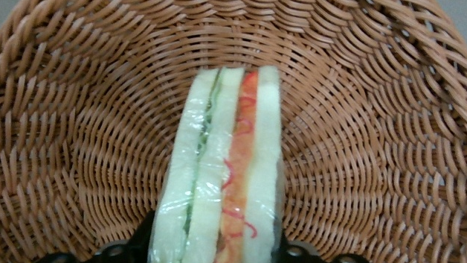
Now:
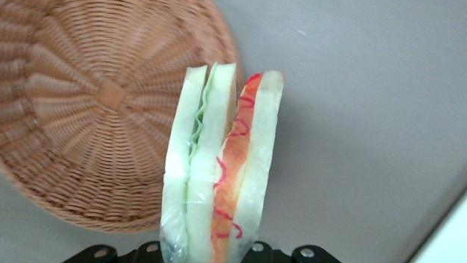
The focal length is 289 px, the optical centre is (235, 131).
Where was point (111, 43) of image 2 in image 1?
hidden
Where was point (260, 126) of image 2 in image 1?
moved
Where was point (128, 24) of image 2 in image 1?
[293, 93]
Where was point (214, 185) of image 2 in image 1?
moved
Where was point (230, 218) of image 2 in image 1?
moved
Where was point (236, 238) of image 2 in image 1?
moved
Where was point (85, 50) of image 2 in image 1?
hidden
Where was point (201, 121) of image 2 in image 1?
moved
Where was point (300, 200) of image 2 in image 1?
out of view
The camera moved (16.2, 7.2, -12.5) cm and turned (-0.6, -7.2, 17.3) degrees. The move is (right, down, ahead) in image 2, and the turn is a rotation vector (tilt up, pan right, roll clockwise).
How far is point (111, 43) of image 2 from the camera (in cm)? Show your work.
In image 1: hidden, so can't triangulate
Depth by eye ≈ 31.0 cm
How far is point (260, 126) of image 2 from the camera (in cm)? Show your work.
In image 1: it moved, so can't triangulate
Depth by eye ≈ 12.7 cm
